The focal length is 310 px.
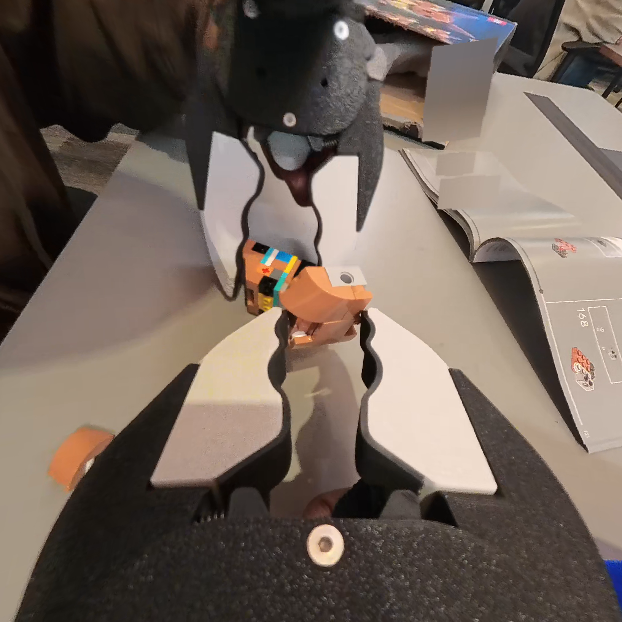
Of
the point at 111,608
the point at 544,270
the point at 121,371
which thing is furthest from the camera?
the point at 544,270

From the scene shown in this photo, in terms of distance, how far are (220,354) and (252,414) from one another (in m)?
0.028

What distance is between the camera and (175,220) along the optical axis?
258 mm

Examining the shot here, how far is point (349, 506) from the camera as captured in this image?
141mm

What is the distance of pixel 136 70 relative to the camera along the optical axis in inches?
9.80

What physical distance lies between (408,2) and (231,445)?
0.675 metres

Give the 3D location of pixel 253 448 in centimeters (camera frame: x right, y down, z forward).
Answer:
(-1.3, 3.1, 6.8)

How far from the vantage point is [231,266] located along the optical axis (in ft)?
0.630

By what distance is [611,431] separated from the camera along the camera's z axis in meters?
0.181

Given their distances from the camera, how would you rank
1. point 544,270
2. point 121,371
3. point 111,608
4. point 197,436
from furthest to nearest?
1. point 544,270
2. point 121,371
3. point 197,436
4. point 111,608

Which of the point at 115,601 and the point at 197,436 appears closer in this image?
the point at 115,601

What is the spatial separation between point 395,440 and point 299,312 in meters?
0.066

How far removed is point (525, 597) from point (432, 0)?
76.3 cm

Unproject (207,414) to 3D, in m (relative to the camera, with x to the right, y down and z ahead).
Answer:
(-0.026, 0.026, 0.077)

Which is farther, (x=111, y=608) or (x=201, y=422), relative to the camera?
(x=201, y=422)

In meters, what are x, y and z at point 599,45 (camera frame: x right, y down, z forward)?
(1.547, -1.409, 1.668)

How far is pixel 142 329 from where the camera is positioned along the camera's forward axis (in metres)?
0.196

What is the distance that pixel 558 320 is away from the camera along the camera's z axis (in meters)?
0.203

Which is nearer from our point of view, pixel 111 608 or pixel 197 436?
pixel 111 608

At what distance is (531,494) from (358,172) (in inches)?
6.47

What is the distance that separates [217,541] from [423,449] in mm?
45

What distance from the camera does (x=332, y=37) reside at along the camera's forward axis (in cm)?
14.8

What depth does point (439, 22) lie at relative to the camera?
45.0cm
